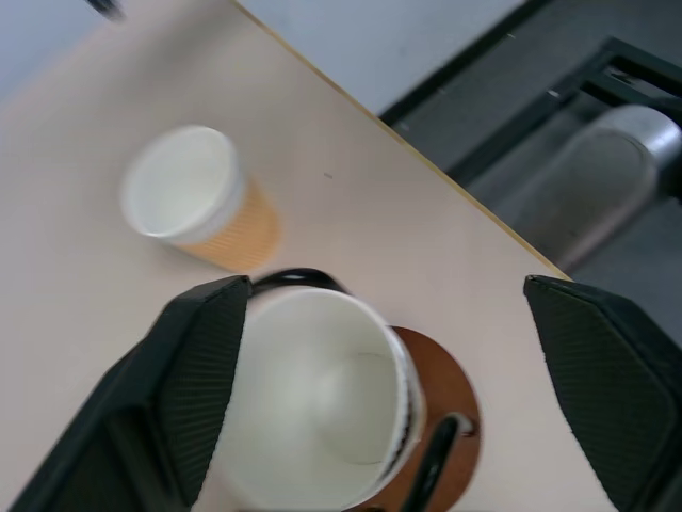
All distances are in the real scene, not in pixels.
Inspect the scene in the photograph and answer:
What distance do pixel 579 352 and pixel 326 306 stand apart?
0.389ft

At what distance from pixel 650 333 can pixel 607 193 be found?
0.377 m

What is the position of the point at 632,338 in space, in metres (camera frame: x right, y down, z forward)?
(0.047, 0.013, 0.066)

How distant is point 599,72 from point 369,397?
1064 millimetres

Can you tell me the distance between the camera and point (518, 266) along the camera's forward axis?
246 mm

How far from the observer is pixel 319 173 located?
31.0 centimetres

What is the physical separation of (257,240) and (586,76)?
40.30 inches

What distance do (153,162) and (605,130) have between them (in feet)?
1.212

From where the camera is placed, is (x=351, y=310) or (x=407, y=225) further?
(x=407, y=225)

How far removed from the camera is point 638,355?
6.4 cm

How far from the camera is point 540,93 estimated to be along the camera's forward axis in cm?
101.1

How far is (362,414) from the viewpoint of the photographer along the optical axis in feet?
0.746

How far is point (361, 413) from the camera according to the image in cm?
22.8

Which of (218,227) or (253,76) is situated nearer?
(218,227)

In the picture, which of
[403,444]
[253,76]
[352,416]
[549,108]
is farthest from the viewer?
[549,108]

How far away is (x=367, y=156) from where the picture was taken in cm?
30.3

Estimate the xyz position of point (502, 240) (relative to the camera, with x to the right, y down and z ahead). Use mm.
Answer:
(97, -10, 254)

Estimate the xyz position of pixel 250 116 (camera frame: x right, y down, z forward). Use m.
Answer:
(-0.076, -0.118, 0.351)

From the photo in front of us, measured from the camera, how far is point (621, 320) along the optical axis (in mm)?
70

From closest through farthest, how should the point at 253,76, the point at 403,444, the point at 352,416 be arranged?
the point at 403,444 < the point at 352,416 < the point at 253,76

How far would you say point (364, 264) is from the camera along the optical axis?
27.3cm

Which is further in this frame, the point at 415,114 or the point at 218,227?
the point at 415,114

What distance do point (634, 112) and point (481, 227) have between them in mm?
232
